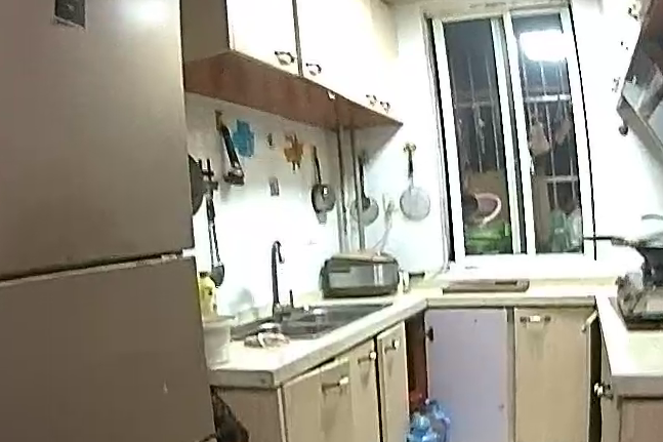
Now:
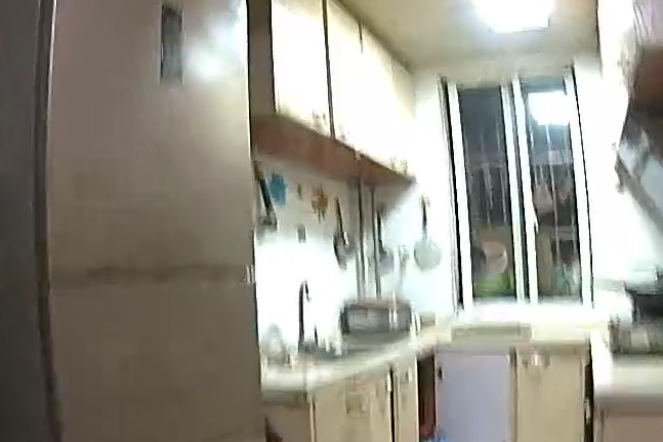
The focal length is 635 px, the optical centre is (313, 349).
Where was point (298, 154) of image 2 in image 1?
[267, 99]
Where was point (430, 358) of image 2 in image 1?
[420, 317]
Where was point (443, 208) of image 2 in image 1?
[430, 154]
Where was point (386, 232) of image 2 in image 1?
[369, 180]
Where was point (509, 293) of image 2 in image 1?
[505, 245]
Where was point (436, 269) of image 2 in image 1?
[424, 219]
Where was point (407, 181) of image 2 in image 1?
[390, 122]
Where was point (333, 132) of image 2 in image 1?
[304, 73]
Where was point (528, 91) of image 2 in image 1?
[520, 26]
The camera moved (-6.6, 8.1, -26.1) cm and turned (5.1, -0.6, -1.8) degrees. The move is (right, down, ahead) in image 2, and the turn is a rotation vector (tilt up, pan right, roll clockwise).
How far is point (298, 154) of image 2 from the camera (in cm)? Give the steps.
Same point in image 1: (267, 99)
Lens distortion: too large to triangulate
Depth ≈ 267.6 cm
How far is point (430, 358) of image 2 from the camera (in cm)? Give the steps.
Same point in image 1: (420, 317)
Lens distortion: small
Without the rotation = (420, 317) rotated by (-5.1, 0.6, 1.8) degrees = (427, 377)
Disparity in y = 377 - 358 = 19 px
Pixels from centre = 377 - 349 = 28 px
Depth = (focal length × move down - pixels from centre × move ahead) / disparity = (635 × 8.1 - 28 × (-26.1)) / 19 = (5143.5 - (-730.8)) / 19 = 5874.3 / 19 = 309.2 cm
